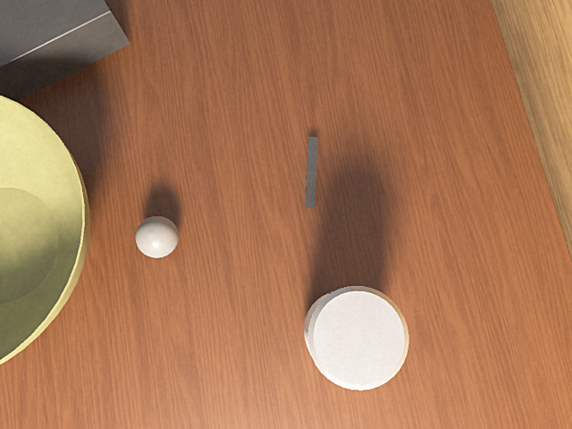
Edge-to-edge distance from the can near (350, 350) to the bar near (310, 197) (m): 0.08 m
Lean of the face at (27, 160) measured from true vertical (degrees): 46°
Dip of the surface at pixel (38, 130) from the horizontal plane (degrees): 65°
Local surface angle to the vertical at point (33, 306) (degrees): 48°
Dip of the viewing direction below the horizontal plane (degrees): 79°
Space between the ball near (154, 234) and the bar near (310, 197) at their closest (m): 0.13 m
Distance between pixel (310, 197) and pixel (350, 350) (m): 0.17 m
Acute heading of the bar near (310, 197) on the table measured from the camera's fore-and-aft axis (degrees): 5°
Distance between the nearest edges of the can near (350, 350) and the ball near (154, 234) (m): 0.14 m
